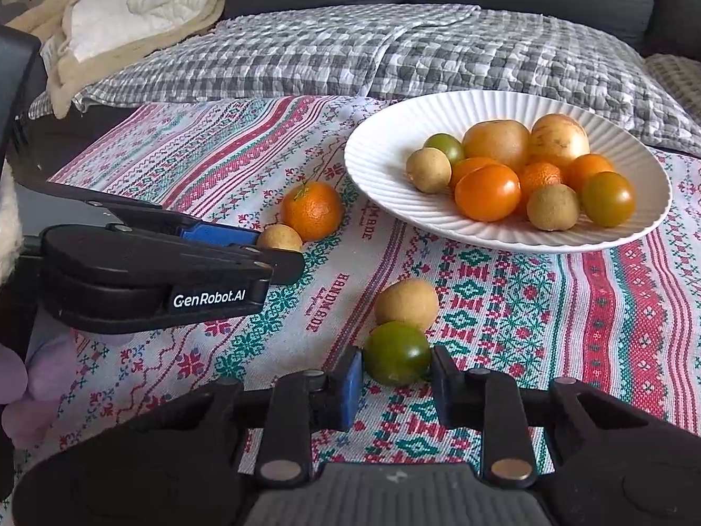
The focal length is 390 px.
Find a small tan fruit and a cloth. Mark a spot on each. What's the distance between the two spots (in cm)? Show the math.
Small tan fruit: pixel (429, 167), depth ≈ 22.1 cm
Cloth: pixel (680, 321), depth ≈ 15.9 cm
Difference across the image ≈ 15.1 cm
Depth difference = 22.1 − 15.9 = 6.2 cm
Total distance = √(difference across the image² + depth difference²) = √(15.1² + 6.2²) = 16.3 cm
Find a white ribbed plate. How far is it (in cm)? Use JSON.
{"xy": [379, 148], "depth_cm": 25.8}
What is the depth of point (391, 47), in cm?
39.5
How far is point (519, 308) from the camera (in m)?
0.187
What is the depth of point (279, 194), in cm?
27.1
